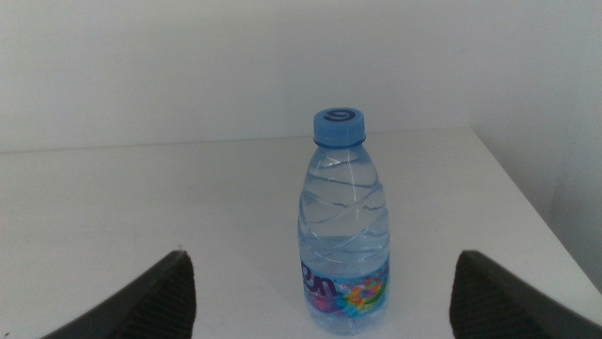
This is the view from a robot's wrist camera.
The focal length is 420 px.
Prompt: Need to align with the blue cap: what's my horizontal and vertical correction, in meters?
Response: right by 0.015, up by 0.006

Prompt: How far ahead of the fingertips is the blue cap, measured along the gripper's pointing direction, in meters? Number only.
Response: 0.139

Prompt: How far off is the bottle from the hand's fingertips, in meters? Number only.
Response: 0.150

